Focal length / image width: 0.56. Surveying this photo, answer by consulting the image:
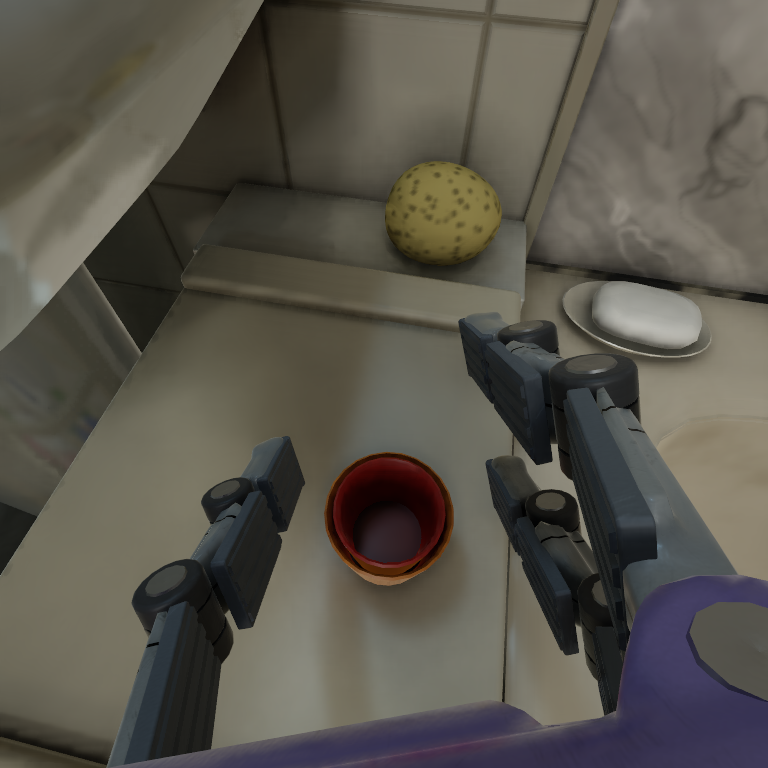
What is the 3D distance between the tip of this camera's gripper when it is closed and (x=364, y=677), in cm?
11.4

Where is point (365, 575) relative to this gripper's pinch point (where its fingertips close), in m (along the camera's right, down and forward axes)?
(-0.008, 0.050, 0.033)

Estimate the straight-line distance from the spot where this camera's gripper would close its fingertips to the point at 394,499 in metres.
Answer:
0.091

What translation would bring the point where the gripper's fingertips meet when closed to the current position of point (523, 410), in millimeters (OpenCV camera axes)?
(27, -21, -56)

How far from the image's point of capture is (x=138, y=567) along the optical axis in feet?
0.715

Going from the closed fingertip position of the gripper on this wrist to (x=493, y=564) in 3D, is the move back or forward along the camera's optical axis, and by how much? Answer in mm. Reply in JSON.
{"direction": "forward", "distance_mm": 77}

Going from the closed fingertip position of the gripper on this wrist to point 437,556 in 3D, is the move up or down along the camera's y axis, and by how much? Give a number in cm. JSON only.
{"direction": "down", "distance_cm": 4.4}

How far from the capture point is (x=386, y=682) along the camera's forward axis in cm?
19.4

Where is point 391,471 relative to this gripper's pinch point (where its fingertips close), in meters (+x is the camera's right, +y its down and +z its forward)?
(0.003, 0.015, 0.065)

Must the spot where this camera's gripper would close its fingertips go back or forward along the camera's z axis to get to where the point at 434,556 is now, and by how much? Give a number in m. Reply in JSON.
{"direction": "forward", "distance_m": 0.038}

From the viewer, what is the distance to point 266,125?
365 mm

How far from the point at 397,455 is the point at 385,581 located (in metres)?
0.054

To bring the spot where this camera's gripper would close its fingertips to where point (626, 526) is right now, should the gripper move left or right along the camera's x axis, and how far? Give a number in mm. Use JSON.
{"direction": "right", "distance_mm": 23}

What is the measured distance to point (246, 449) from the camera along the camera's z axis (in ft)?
0.834

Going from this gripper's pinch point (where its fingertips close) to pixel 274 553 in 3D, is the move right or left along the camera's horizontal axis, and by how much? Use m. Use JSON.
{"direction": "left", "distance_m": 0.032}

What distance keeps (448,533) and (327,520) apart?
0.051 meters

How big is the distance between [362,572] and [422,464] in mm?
53

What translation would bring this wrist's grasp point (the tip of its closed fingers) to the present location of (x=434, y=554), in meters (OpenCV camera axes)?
(0.020, 0.045, 0.042)

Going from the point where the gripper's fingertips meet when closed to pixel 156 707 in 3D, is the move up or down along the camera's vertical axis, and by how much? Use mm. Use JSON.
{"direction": "down", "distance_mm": 24}

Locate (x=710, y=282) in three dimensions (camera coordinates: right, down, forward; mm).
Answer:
(295, -92, 403)
